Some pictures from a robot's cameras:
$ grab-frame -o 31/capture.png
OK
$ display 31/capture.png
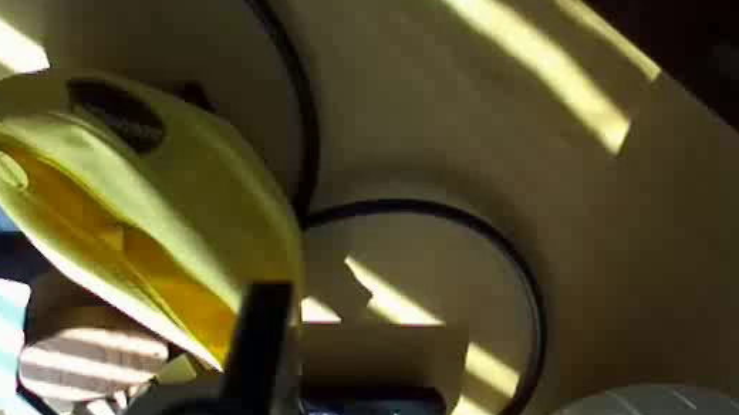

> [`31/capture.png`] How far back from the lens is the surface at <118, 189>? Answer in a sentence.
Measured from the camera, the surface at <118, 189> is 0.425 m away.
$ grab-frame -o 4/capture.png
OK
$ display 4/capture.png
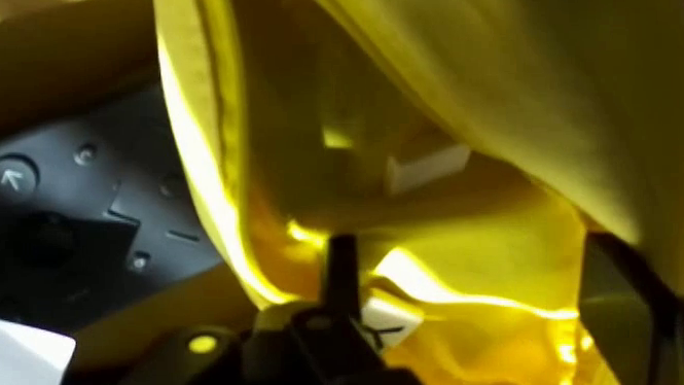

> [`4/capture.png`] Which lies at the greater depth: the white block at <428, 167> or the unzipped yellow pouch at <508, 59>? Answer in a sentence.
Between the white block at <428, 167> and the unzipped yellow pouch at <508, 59>, the one lying at greater depth is the white block.
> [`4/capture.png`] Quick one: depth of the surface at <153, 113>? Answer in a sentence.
Relative to the camera, the surface at <153, 113> sits at a depth of 0.148 m.
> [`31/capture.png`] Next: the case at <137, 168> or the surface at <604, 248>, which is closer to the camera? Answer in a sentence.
The nearer to the camera, of the case at <137, 168> and the surface at <604, 248>, is the case at <137, 168>.
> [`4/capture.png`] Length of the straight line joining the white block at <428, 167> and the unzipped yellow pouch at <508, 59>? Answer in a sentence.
The Euclidean distance from the white block at <428, 167> to the unzipped yellow pouch at <508, 59> measures 0.040 m.
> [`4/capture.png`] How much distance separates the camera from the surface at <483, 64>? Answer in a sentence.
The camera depth at the surface at <483, 64> is 0.135 m.
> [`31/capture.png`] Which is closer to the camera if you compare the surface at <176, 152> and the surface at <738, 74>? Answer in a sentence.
Out of the surface at <176, 152> and the surface at <738, 74>, closest to the camera is the surface at <176, 152>.
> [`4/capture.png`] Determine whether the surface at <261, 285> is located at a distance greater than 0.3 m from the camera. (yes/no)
No.
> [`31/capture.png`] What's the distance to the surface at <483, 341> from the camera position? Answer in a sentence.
The z-distance from the camera to the surface at <483, 341> is 0.584 m.
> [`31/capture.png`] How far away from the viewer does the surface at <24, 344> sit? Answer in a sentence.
Looking through the camera, the surface at <24, 344> is about 0.504 m away.
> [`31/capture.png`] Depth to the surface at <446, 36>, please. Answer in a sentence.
The surface at <446, 36> sits 0.516 m from the camera.
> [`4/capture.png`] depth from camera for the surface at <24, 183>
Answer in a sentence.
Looking through the camera, the surface at <24, 183> is about 0.142 m away.
